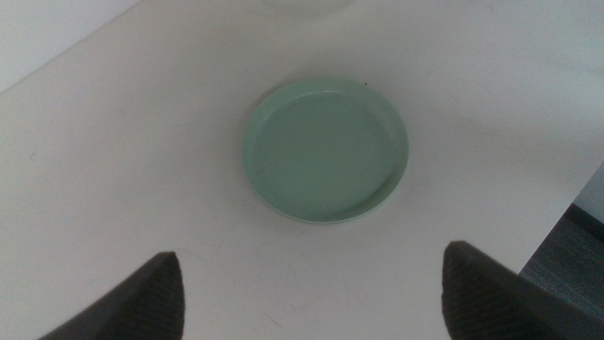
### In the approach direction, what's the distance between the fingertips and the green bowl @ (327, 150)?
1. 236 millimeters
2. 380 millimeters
2.

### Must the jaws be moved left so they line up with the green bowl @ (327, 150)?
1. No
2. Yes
1.

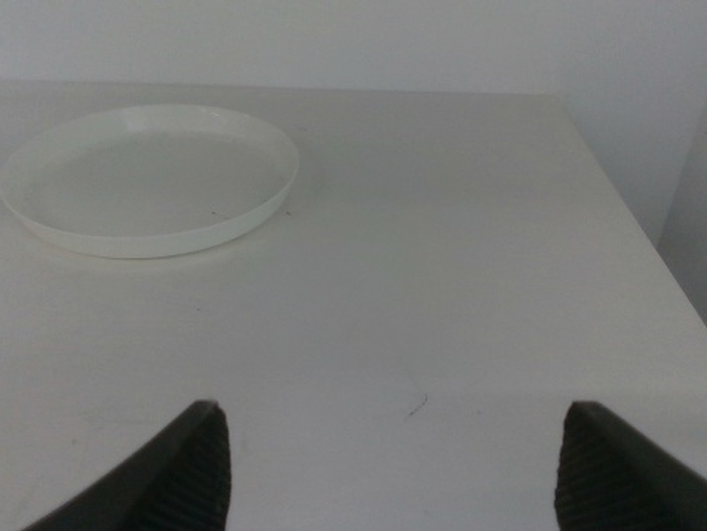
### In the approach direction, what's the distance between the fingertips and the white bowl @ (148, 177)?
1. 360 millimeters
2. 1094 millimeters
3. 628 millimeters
1.

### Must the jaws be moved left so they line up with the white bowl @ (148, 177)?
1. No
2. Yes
2.

